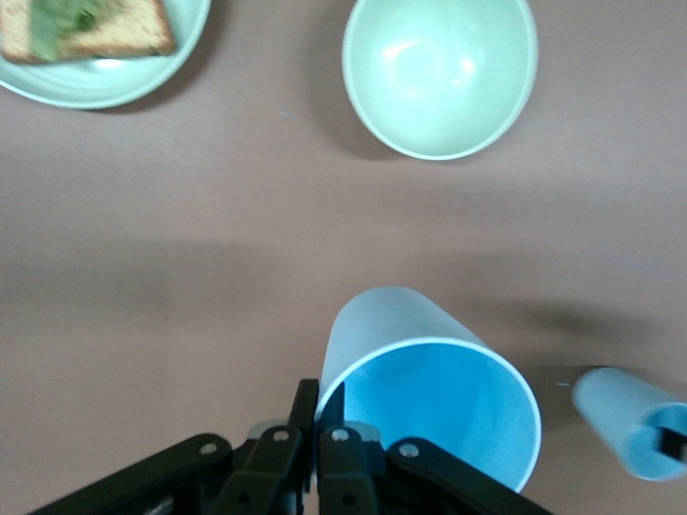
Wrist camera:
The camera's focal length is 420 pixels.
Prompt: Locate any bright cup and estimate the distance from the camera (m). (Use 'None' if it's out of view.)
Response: column 430, row 398, 0.205m

